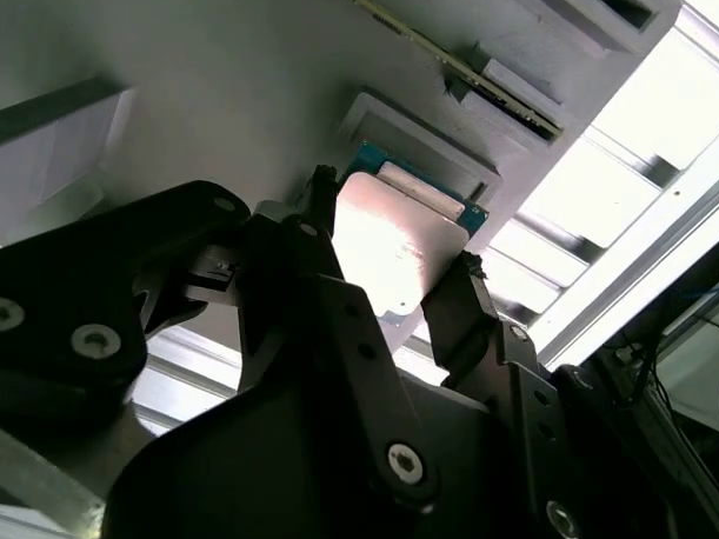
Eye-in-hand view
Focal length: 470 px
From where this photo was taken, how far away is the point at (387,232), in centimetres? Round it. 14 centimetres
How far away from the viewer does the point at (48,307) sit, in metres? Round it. 0.06 metres
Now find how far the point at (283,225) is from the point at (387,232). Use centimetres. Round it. 4 centimetres
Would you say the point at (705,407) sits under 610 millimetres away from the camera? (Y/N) N
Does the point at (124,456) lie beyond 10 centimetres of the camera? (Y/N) N
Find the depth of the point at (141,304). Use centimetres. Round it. 9 centimetres
